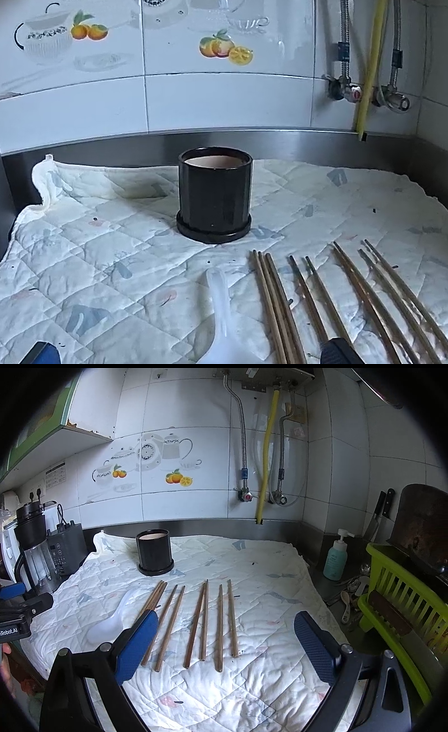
what is distance between the point at (x=19, y=30) and the quilted cloth at (x=94, y=304)
about 50.1cm
I'm trying to tell which is farther from the camera, the black holder at (x=214, y=193) or the quilted cloth at (x=94, y=304).
the black holder
The point at (x=412, y=140) is how far from the black holder at (x=214, y=193)?
about 59.3cm
I'd like the distance from the camera to the point at (x=412, y=140).
about 72.9cm
Does the gap between the lens and the point at (x=258, y=60) exceed 50cm? Write 1 for yes and 0 for no.
1
Can you tell how far the point at (x=335, y=233) is from the camera?
about 48.9cm
